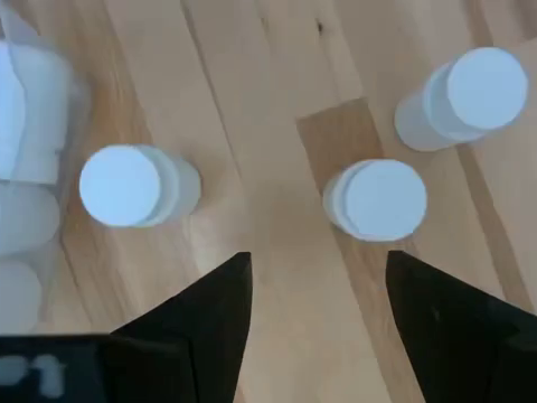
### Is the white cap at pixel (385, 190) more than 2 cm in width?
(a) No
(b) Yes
(b)

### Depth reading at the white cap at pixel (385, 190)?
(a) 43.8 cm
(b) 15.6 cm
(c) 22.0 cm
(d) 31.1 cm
(b)

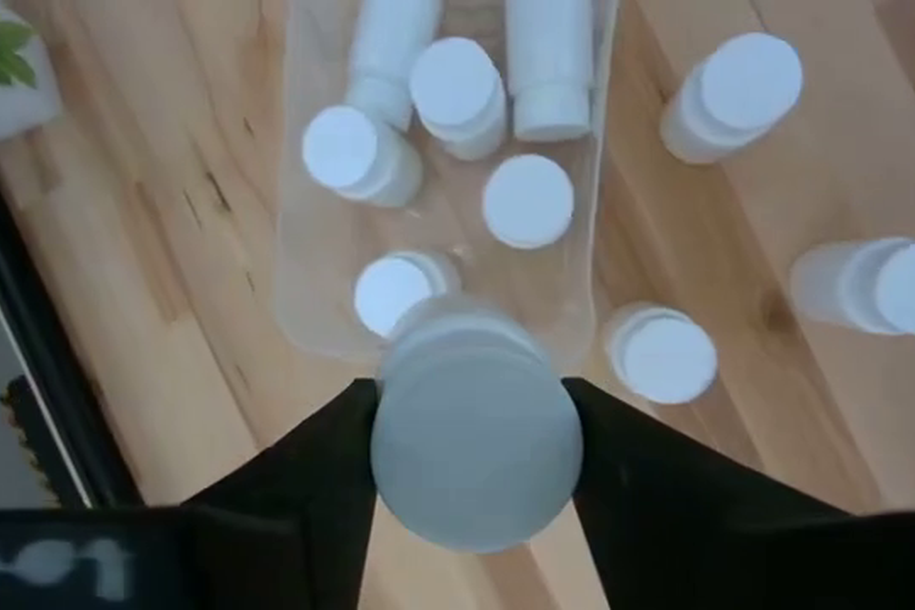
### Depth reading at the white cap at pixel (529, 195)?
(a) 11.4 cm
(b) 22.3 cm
(b)

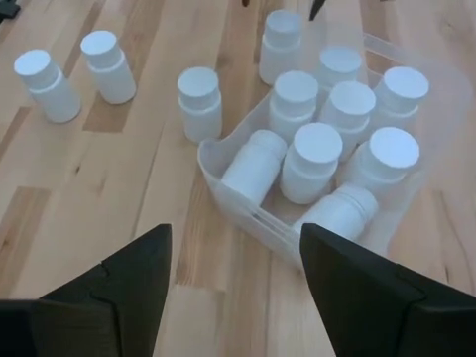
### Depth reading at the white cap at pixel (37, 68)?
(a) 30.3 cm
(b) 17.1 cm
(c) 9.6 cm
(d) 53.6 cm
(a)

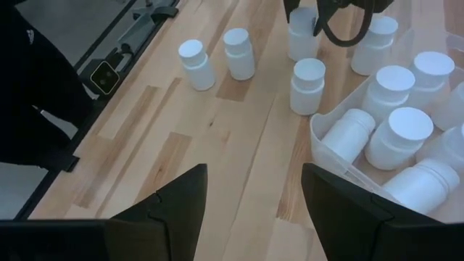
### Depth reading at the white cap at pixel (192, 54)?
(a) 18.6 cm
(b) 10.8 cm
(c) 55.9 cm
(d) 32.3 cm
(d)

